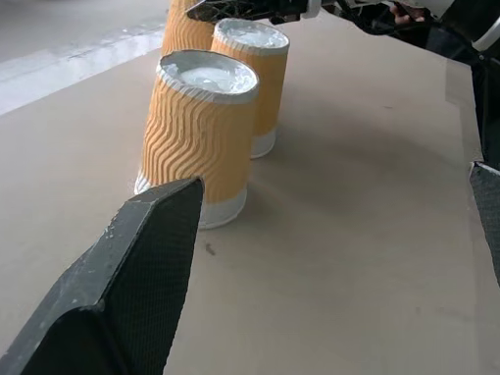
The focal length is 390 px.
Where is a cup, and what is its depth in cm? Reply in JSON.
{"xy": [203, 104], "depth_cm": 19.7}
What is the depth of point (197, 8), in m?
0.31
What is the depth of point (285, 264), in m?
0.22
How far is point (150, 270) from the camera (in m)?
0.07
